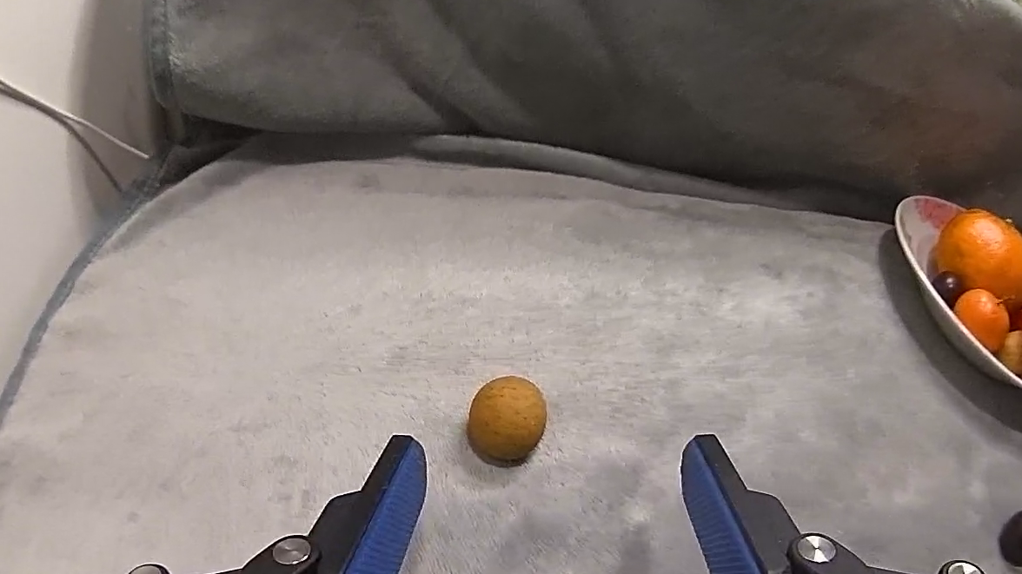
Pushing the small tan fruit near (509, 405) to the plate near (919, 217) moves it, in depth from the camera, farther
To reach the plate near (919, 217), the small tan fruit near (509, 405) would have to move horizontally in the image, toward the right.
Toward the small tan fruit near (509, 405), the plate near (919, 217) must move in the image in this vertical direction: down.
